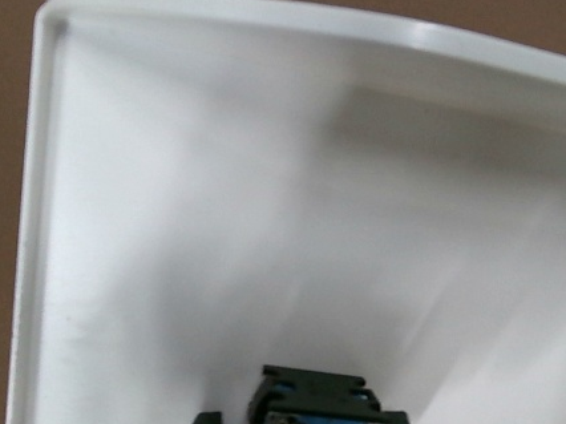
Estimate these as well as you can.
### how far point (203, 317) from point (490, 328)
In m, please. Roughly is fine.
Around 0.09 m

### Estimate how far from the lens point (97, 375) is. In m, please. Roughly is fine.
Around 0.15 m

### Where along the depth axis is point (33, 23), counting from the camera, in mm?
Around 269 mm

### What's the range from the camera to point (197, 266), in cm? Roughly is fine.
Around 15 cm

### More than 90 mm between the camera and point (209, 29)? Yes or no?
Yes

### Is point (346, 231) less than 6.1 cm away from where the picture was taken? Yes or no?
No

